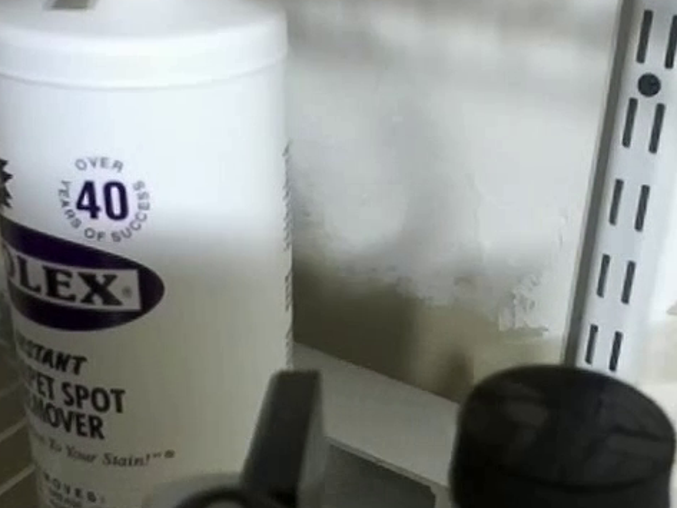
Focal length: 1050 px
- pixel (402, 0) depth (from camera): 42.6 centimeters.
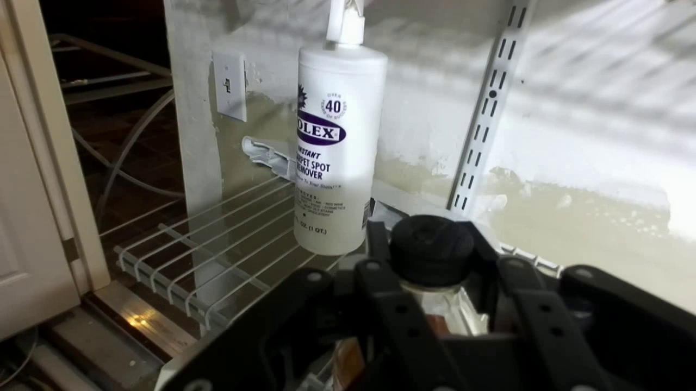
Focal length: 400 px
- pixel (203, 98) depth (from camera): 73.8 centimeters.
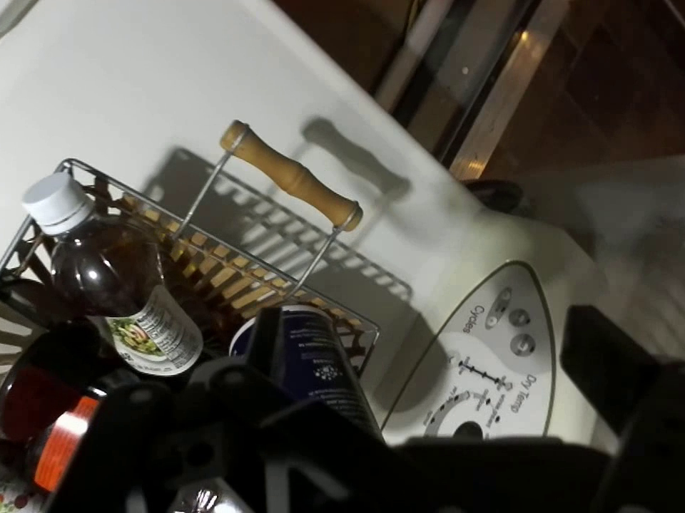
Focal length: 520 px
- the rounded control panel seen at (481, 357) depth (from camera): 50.1 centimeters.
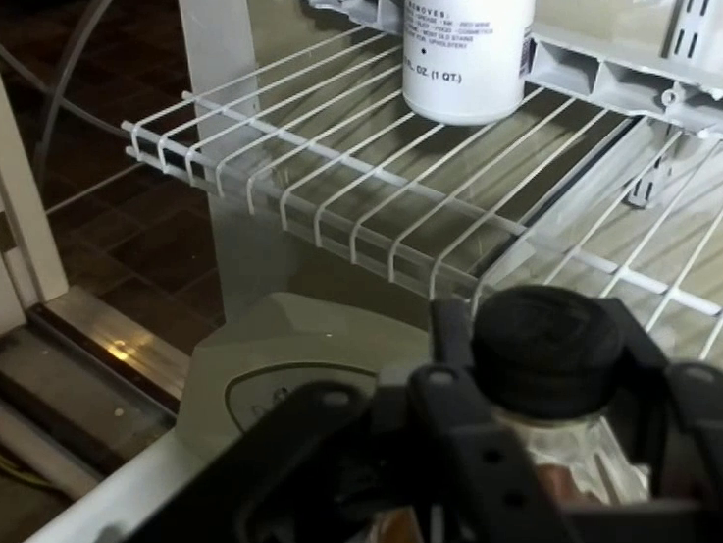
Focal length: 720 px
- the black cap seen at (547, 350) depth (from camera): 14.0 centimeters.
